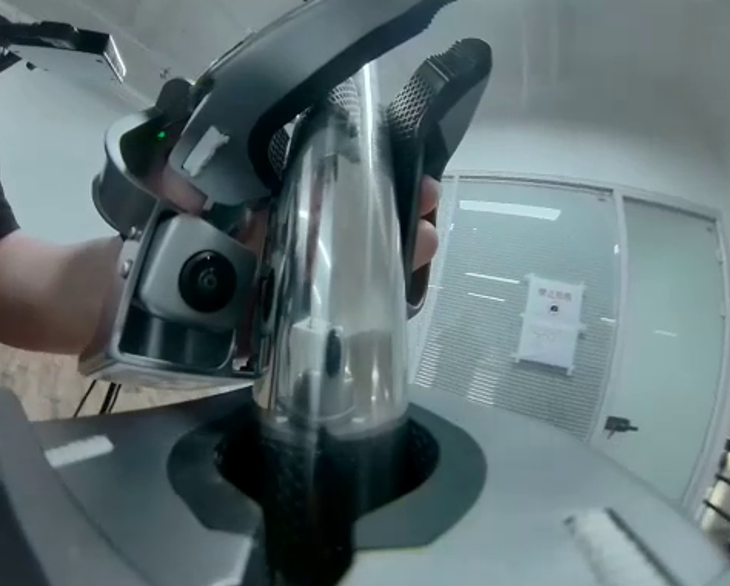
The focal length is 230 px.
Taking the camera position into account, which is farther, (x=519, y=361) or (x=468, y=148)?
(x=468, y=148)

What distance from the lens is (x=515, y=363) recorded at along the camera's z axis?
1.159m

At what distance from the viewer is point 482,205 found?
4.483 ft

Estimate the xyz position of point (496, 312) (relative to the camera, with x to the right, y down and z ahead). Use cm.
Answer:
(73.7, 11.7, 124.7)

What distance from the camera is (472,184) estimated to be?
4.645ft

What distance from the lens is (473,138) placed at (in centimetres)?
145.5

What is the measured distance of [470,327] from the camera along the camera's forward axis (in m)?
1.290

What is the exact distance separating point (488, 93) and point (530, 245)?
1382 millimetres

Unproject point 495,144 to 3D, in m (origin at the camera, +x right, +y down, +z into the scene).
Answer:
(0.964, -1.024, 1.382)

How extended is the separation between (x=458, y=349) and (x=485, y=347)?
15.2 centimetres

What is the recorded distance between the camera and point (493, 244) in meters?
1.309

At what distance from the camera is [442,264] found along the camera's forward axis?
1411 mm

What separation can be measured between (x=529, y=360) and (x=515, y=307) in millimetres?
289

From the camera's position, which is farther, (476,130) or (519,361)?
(476,130)

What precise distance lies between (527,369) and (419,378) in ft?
1.944

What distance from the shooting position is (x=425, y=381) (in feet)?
4.364
